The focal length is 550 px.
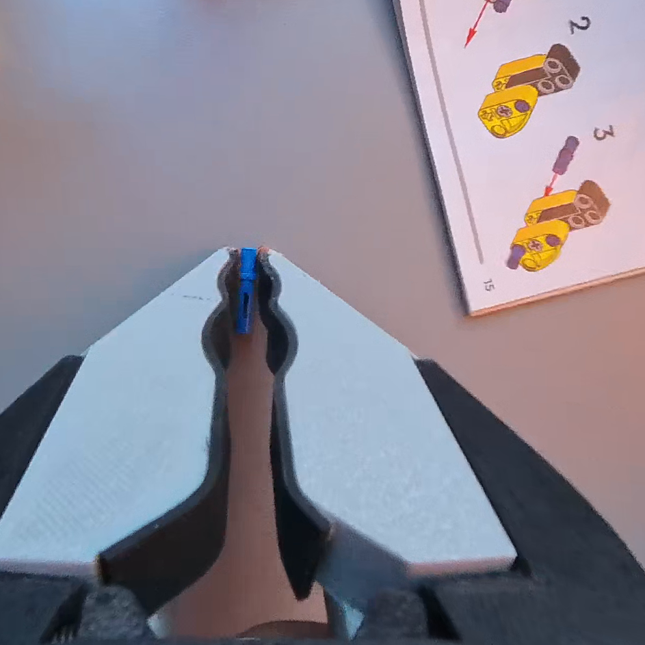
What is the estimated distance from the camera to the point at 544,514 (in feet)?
0.25

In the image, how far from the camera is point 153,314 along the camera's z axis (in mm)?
103

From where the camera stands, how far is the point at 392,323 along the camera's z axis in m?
0.16

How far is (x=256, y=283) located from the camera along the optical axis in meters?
0.12

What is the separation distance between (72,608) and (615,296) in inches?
6.15

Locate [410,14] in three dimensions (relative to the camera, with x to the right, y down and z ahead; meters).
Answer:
(0.021, -0.082, 0.148)

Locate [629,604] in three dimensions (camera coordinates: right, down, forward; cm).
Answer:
(3.3, 3.1, 6.6)

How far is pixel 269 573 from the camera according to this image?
0.16 metres

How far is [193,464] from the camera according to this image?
0.07 m

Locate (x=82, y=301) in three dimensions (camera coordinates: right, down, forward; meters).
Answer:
(-0.070, -0.006, 0.149)

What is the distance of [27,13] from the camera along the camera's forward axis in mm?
141

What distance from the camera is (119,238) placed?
149 mm

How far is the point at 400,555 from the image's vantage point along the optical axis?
0.07 metres
